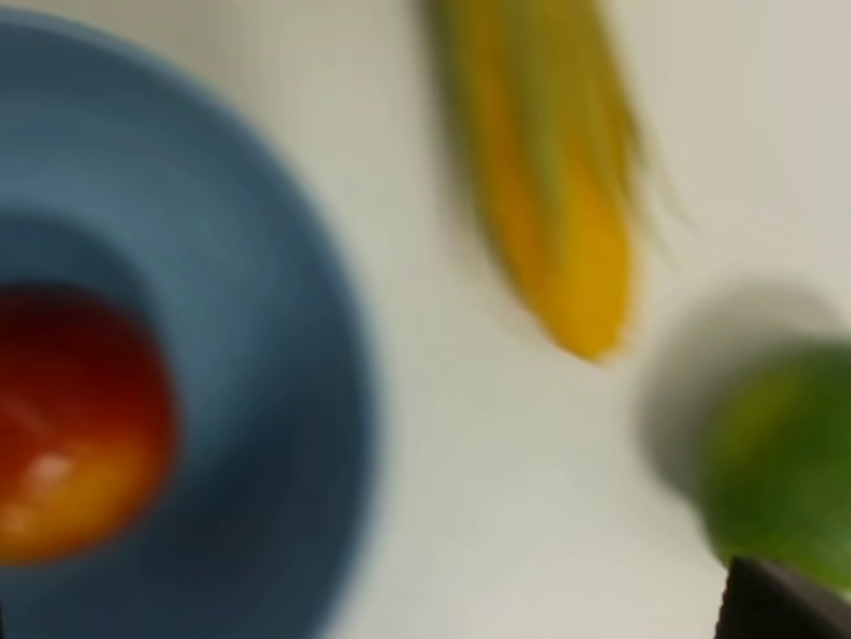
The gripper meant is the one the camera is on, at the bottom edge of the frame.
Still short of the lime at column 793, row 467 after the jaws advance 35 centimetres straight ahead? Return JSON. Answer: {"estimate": false}
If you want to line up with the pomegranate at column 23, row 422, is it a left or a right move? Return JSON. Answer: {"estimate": "left"}
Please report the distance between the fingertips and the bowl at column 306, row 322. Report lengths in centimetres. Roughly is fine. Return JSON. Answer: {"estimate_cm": 15}
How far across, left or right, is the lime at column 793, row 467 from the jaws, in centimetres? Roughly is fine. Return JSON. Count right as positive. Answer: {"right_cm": 13}
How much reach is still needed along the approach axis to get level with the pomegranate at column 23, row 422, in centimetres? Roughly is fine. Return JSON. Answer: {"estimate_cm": 12}
